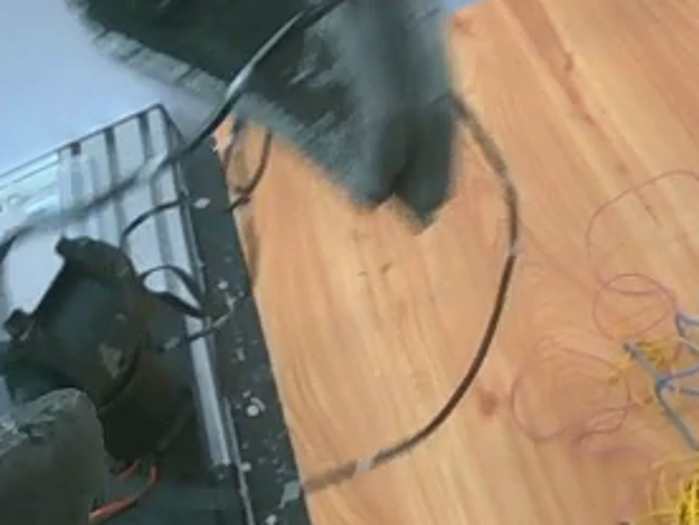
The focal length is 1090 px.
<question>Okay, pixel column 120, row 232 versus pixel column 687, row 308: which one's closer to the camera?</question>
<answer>Pixel column 687, row 308 is the nearer one.</answer>
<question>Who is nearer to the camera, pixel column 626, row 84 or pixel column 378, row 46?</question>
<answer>Should be pixel column 378, row 46.</answer>
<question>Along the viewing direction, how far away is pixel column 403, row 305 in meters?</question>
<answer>0.675 meters, roughly.</answer>
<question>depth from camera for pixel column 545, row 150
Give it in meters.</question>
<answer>I'd say 0.712 meters.</answer>
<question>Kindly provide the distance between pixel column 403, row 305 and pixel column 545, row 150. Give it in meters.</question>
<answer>It's about 0.143 meters.</answer>
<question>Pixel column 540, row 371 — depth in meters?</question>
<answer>Estimated at 0.607 meters.</answer>
